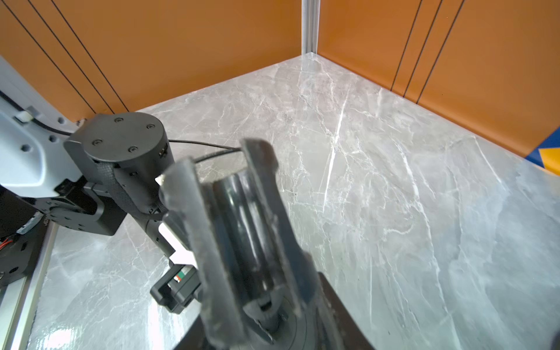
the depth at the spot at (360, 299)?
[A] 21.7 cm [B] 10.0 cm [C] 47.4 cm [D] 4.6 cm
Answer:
[A] 21.7 cm
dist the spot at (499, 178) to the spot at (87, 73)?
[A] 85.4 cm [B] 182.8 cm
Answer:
[A] 85.4 cm
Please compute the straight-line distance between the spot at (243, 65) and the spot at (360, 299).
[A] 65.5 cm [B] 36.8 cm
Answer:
[A] 65.5 cm
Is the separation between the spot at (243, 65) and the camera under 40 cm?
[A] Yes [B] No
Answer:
[B] No
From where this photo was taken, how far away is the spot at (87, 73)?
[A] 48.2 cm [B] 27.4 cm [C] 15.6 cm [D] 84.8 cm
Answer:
[A] 48.2 cm
